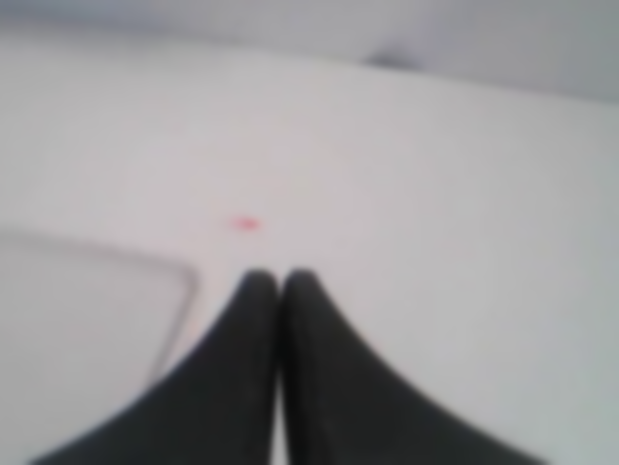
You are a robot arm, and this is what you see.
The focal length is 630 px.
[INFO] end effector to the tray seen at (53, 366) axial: 24.7cm
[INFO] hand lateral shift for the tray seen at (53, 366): left 14.0cm
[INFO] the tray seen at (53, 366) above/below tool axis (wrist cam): down 19.1cm
